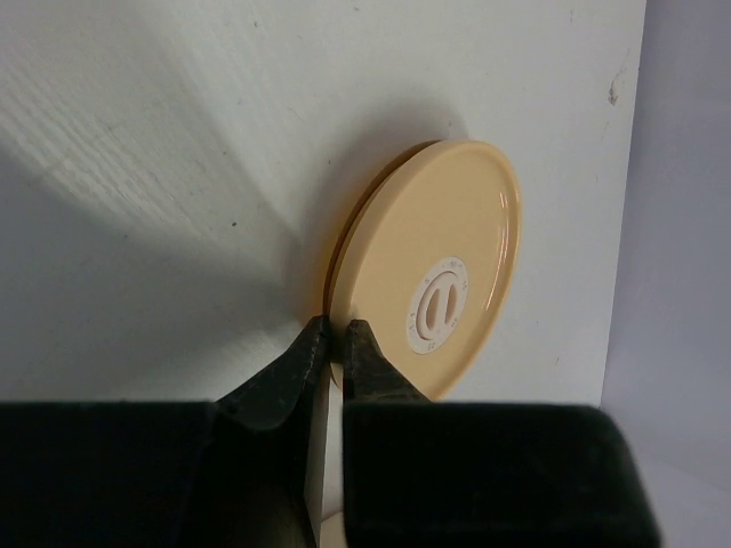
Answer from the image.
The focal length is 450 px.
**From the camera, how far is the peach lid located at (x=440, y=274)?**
180 mm or so.

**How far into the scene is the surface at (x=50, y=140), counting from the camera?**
Depth: 87 mm.

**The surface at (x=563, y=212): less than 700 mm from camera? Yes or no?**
Yes

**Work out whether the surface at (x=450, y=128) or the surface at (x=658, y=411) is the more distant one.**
I think the surface at (x=658, y=411).

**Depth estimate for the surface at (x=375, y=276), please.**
Its depth is about 150 mm.

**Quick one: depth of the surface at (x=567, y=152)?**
Close to 300 mm.

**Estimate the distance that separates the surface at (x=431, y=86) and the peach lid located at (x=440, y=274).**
73 mm or so.

